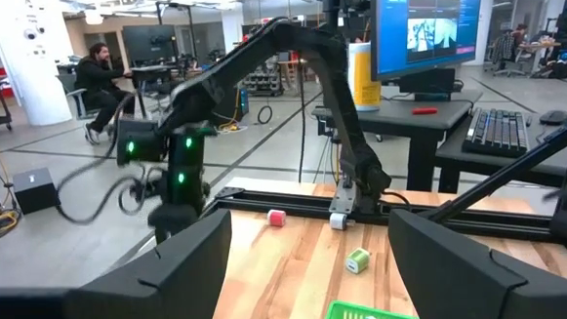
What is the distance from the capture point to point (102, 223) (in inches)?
97.17

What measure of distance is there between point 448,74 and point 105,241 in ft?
7.678

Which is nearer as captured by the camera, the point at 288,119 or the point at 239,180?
the point at 239,180

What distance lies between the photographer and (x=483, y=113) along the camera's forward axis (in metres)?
1.118

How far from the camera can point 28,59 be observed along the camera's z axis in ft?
16.161

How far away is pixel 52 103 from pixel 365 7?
19.246 ft

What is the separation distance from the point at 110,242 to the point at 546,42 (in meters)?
6.768

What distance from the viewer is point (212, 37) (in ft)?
17.649

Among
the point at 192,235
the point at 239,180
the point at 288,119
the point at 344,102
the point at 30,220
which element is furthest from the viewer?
the point at 288,119

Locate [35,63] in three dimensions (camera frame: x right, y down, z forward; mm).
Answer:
(-3943, -1520, 4994)

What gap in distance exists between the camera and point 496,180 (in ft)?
1.916

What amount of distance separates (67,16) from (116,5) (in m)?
0.935

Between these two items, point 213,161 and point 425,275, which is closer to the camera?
point 425,275

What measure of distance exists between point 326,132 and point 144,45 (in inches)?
147.64

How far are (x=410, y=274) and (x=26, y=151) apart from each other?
548.5 cm

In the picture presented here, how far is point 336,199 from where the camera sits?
73.9 cm

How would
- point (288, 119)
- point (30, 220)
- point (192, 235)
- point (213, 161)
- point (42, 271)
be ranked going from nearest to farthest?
point (192, 235)
point (42, 271)
point (30, 220)
point (213, 161)
point (288, 119)

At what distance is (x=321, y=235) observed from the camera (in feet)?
2.173

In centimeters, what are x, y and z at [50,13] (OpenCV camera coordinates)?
(-373.7, -234.3, 504.7)

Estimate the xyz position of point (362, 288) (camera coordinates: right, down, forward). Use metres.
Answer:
(0.130, 0.212, 0.514)

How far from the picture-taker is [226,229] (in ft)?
0.327

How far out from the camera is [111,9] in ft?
17.669

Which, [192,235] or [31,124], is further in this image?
[31,124]
